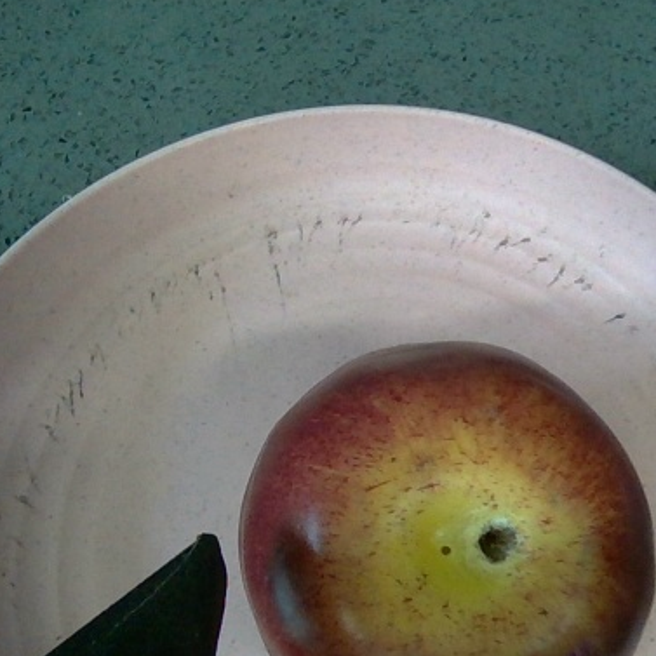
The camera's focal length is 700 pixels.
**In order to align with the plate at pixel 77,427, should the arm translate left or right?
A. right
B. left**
B

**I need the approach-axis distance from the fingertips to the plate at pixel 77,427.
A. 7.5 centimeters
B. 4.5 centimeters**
A

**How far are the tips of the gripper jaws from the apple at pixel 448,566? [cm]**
0.8 centimeters

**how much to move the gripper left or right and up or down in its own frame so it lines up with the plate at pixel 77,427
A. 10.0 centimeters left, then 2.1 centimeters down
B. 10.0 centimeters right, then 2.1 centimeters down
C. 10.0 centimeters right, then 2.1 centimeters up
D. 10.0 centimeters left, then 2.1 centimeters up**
A

